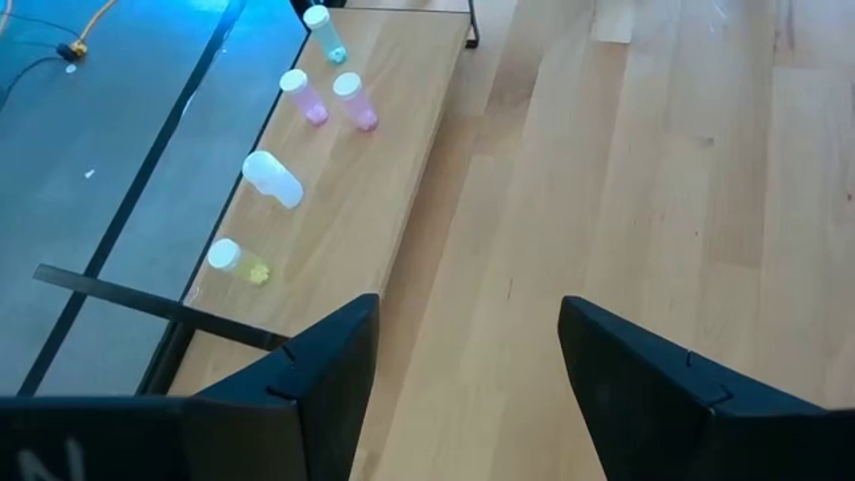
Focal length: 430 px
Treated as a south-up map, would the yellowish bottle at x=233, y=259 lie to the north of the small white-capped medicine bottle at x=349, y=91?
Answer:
yes
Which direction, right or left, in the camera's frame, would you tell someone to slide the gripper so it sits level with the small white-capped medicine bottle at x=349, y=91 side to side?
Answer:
left
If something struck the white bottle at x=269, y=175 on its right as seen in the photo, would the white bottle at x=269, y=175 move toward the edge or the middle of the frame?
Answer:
the edge
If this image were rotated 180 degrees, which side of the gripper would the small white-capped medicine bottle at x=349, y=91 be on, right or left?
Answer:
right
